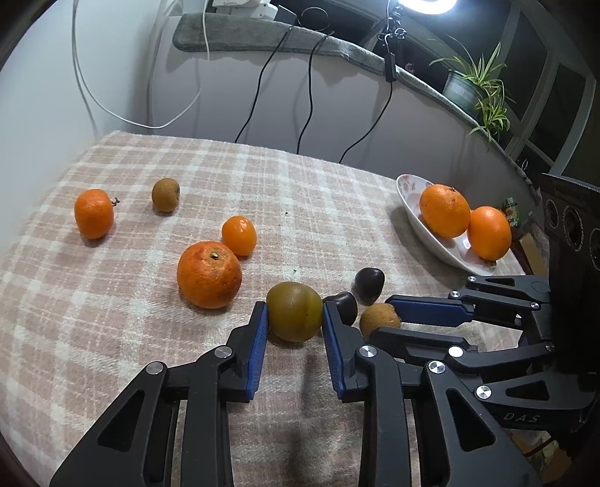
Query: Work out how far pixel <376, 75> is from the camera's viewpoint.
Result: 342 mm
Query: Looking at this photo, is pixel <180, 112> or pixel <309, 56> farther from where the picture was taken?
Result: pixel <180, 112>
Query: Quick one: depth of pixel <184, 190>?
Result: 184 mm
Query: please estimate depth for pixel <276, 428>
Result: 90 mm
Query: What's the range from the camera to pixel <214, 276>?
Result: 111 mm
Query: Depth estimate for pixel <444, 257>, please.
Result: 201 mm
